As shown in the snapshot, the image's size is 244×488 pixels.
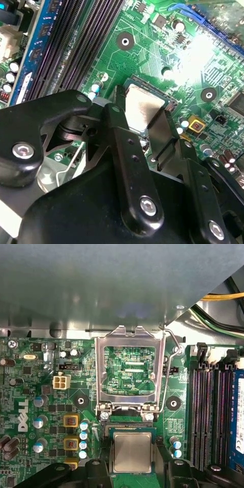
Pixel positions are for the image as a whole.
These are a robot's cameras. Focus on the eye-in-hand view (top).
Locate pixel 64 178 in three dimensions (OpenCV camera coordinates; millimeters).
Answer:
(-54, 54, 193)

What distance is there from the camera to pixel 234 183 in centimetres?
10.8

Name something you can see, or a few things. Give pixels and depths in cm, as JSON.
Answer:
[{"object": "cpu", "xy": [142, 108], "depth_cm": 15.4}]

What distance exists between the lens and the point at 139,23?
0.130m

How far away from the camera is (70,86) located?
0.149 m

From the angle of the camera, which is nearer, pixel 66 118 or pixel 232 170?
pixel 66 118

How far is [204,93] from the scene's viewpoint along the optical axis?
0.153m

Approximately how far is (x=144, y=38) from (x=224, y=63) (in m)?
0.061

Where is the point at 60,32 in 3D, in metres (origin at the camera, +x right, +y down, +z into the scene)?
(-0.040, -0.058, 0.130)

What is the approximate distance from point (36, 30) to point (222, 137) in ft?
0.529

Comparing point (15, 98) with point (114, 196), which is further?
point (15, 98)

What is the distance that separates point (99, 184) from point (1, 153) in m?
0.033

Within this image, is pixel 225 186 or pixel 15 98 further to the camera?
pixel 15 98

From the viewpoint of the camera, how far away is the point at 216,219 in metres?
0.072

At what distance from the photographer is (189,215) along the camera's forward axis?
75 mm

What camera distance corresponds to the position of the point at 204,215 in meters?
0.071

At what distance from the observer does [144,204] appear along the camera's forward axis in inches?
2.55
